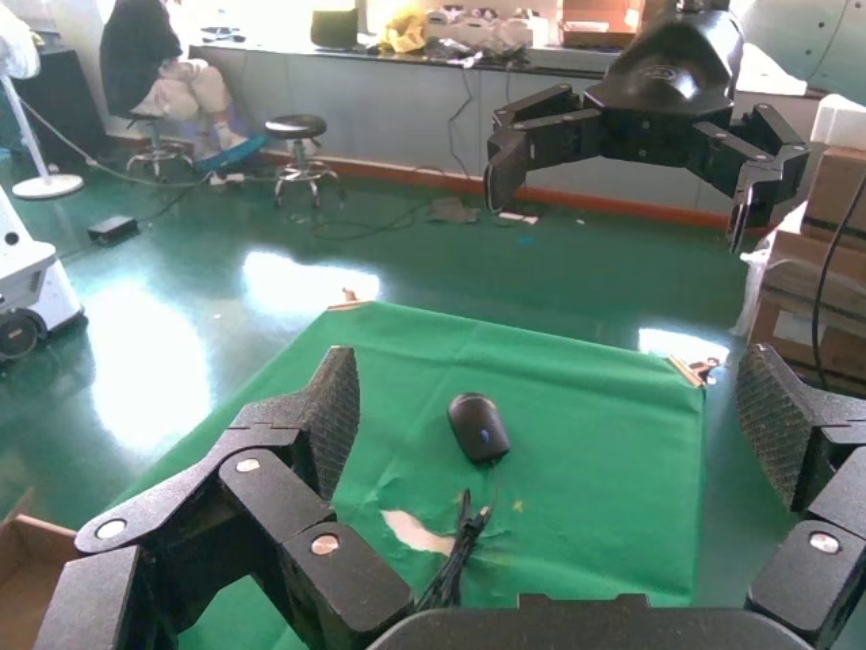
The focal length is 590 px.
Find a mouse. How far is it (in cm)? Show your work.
Location: (478, 424)
Edges: (465, 393), (492, 463)
Apparent size = √((492 − 465)² + (463 − 393)²) = 75 px
True size ≈ 9.6 cm
Distance from the camera = focal length × true size / apparent size = 590 × 9.6 / 75 = 75.5 cm
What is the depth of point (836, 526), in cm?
8.7
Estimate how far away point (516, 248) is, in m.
3.128
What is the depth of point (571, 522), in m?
0.639
